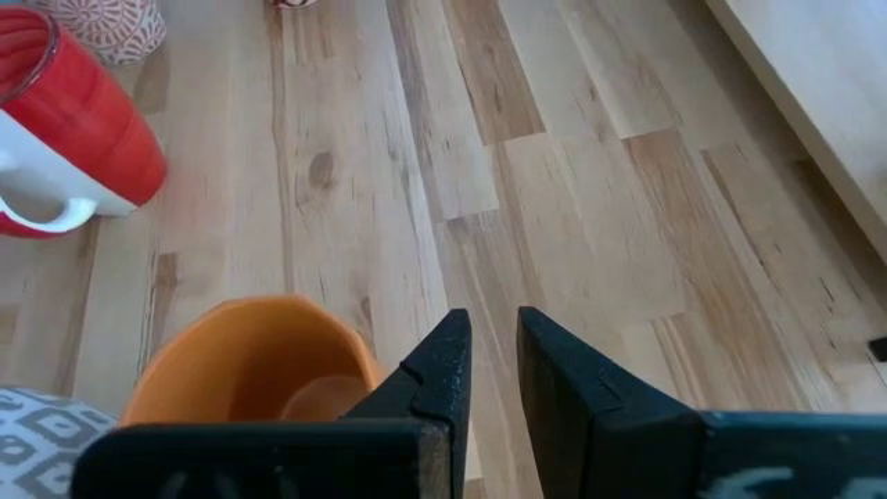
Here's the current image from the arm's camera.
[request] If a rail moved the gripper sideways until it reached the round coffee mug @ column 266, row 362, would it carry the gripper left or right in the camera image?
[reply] left
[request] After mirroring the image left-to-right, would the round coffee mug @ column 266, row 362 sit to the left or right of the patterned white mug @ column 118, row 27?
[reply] left
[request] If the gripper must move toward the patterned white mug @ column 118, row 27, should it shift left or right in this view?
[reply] left
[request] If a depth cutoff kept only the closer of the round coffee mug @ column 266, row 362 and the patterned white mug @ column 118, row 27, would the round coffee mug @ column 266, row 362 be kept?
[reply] yes
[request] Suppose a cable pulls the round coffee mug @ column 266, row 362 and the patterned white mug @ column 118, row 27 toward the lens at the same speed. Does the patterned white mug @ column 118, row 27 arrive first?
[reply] no
